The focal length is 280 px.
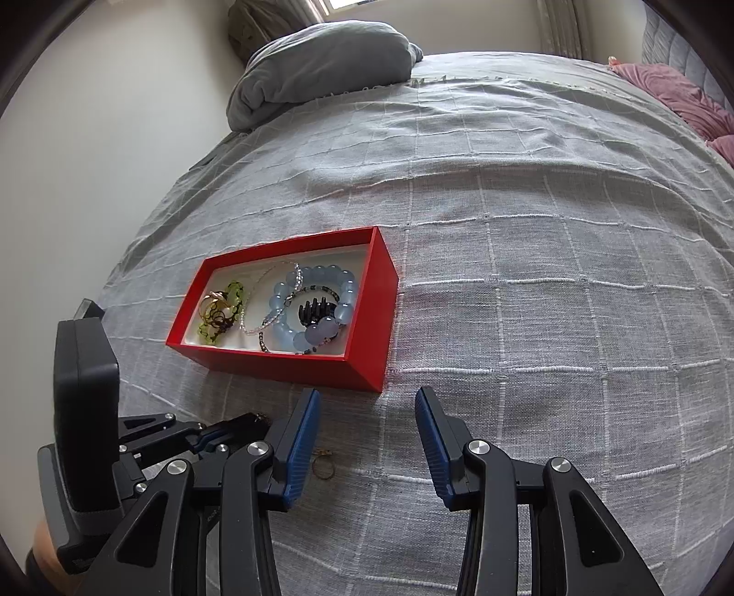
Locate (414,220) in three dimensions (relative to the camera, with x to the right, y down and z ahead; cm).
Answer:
(4.2, -9.4, 25.0)

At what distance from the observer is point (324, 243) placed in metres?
0.20

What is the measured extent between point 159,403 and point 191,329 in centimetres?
11.8

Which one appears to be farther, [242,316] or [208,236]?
[208,236]

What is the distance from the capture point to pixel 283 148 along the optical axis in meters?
0.48

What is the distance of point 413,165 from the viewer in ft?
0.92

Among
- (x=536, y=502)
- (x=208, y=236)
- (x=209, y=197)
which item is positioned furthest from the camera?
(x=209, y=197)

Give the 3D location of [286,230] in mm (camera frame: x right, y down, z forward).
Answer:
(-98, -107, 310)

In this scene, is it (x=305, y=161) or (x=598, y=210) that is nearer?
(x=598, y=210)

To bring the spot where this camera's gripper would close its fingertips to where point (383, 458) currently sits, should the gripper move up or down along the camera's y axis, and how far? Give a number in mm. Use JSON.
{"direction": "down", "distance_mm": 47}

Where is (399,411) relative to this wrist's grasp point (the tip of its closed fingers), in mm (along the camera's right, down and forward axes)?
(18, 19, 40)

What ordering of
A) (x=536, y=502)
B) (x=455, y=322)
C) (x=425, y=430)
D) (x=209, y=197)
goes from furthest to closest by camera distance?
(x=209, y=197), (x=455, y=322), (x=425, y=430), (x=536, y=502)

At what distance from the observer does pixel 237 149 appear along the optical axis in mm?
563

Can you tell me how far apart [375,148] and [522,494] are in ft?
1.38

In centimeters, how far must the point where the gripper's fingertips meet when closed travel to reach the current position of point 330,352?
3.9

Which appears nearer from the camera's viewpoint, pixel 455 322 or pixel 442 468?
pixel 442 468

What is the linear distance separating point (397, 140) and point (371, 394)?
0.35 metres

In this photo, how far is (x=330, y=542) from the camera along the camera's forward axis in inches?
5.36

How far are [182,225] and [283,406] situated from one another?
0.50 metres

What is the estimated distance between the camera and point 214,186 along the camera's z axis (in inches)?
19.26

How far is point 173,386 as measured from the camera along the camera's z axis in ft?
0.81

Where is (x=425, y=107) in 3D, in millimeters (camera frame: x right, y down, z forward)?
(103, -387, 398)

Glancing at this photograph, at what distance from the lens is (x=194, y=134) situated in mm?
1204

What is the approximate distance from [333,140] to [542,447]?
0.52 m

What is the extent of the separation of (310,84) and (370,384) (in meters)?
0.80

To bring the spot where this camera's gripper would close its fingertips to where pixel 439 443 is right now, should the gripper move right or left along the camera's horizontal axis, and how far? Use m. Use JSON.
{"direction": "right", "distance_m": 0.021}

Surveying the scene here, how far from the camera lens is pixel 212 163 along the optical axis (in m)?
0.67
